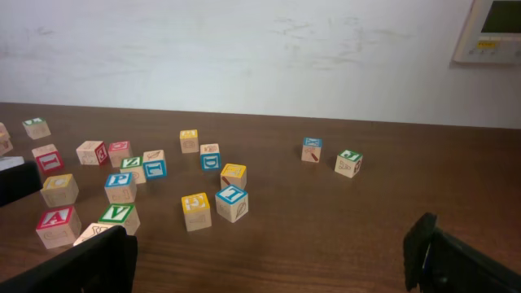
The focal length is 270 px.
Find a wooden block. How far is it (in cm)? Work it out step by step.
Position in the image: (232, 196)
Edge pixels: (217, 192), (246, 212)
Span in pixels = sqrt((246 - 217)^2 + (212 - 192)^2) = 35 px
Physical span ≈ 4.6 cm
Depth = focal length * physical span / span in pixels = 270 * 4.6 / 35 = 35.5 cm
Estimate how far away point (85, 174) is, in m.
0.420
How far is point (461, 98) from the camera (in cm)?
57.1
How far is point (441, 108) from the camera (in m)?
0.588
